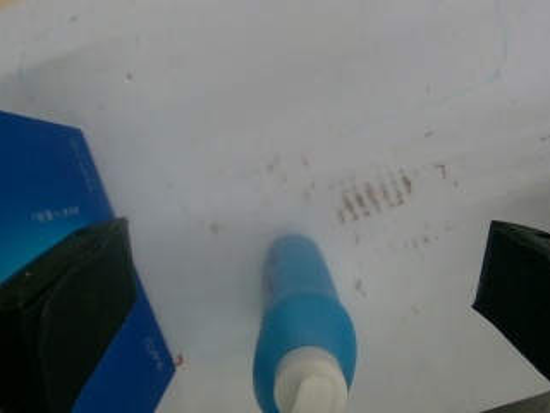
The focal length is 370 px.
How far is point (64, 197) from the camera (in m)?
0.274
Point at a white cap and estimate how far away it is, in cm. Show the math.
Position in the image: (310, 384)
Edges: (275, 379), (344, 379)
Size in pixels = 344 - 275 = 69 px
Physical size ≈ 3.0 cm
Distance from the camera = focal length * physical size / size in pixels = 370 * 3.0 / 69 = 16.1 cm
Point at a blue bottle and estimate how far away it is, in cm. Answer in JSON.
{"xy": [305, 357], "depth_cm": 16.6}
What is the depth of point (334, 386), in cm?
16.0
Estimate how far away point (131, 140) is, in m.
0.338
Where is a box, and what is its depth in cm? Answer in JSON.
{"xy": [2, 184], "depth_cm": 21.7}
